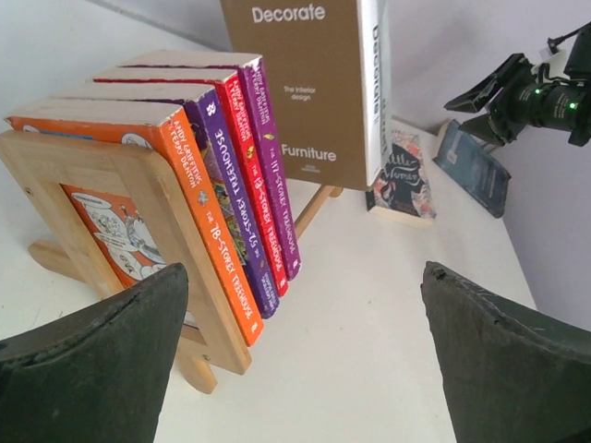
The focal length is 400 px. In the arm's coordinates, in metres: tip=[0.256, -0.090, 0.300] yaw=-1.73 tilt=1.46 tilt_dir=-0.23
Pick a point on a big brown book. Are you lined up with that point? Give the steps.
Big brown book: at (307, 89)
Spot straight below the gripper: (136, 387)
Gap right in the picture ≈ 0.080 m
Gap up in the picture ≈ 0.280 m
Picture right, in the arm's axes = (cos(yaw), sin(yaw)) = (cos(-1.73), sin(-1.73)) = (-0.159, -0.987)
Picture up, in the arm's axes = (-sin(yaw), cos(yaw)) = (0.987, -0.159)
Move = gap right × picture right + gap up × picture up = 0.080 × (-0.159, -0.987) + 0.280 × (0.987, -0.159) = (0.264, -0.123) m
Target = tip + move = (0.256, -0.090) + (0.264, -0.123) = (0.520, -0.213) m
Distance to move = √(0.264² + (-0.123)²) = 0.291 m
Lined up (within 0.02 m)? 0.291 ≥ 0.02, so no
